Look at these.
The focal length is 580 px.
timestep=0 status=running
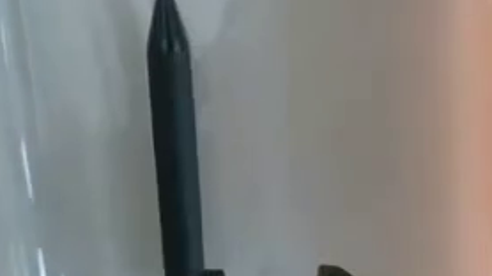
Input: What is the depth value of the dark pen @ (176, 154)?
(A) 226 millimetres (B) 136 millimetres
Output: B
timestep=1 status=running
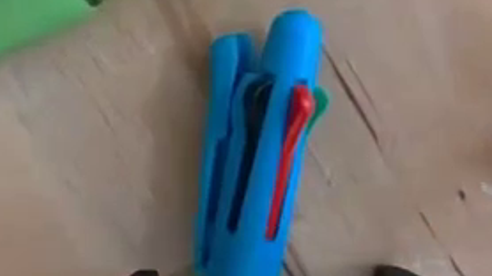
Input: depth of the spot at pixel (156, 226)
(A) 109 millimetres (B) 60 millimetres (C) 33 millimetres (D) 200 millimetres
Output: A
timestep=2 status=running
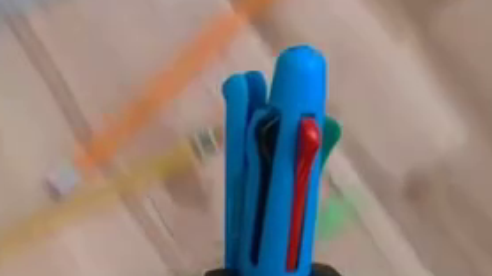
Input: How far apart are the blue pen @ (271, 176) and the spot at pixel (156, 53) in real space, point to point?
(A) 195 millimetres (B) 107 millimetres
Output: A
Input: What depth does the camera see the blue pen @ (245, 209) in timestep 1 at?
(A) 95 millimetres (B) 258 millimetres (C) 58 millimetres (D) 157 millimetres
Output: A
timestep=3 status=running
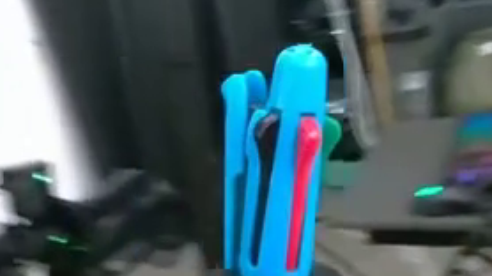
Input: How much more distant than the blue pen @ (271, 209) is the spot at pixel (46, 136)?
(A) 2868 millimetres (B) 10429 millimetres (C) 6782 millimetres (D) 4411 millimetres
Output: A
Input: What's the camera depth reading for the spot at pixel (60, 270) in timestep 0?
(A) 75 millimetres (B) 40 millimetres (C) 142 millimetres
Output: C
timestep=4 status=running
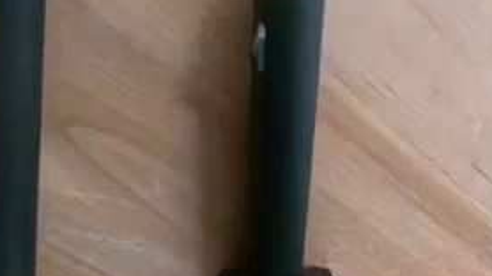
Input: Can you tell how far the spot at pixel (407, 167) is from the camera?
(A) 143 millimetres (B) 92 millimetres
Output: B
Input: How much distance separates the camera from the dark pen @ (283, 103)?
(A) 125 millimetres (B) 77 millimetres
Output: B
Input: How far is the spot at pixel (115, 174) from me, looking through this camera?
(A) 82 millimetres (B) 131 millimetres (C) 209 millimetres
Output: A
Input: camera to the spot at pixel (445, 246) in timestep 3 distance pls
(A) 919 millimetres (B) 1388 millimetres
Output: A
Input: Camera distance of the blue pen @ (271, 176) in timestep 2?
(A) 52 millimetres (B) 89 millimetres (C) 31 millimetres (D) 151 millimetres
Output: B
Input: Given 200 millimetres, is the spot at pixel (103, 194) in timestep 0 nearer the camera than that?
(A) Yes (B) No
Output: A
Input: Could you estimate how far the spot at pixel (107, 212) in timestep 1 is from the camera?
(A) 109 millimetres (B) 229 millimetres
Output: A
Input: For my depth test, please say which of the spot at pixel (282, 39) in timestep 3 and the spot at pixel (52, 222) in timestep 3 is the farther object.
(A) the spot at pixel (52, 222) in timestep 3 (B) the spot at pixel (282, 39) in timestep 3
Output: B
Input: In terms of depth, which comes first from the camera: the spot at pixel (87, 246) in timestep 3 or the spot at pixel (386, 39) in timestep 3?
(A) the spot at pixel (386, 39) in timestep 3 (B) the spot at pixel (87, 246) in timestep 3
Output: B
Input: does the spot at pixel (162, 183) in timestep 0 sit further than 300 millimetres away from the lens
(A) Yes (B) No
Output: B
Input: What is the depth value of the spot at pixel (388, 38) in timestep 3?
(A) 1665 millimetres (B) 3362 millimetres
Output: B
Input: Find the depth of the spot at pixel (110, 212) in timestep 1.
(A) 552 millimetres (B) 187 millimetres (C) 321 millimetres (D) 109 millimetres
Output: D
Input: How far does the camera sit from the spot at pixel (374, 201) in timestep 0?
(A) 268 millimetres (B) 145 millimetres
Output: B
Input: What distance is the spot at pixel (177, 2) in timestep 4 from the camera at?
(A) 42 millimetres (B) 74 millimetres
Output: B
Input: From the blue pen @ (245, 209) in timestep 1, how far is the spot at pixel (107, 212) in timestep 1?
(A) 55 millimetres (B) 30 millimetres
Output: B
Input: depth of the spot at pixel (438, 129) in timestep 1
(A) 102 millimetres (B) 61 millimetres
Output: A
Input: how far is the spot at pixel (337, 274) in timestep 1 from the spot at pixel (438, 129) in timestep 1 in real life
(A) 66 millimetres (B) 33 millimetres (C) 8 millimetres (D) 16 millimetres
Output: B
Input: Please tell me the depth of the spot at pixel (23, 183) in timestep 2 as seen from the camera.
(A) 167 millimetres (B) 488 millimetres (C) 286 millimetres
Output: C
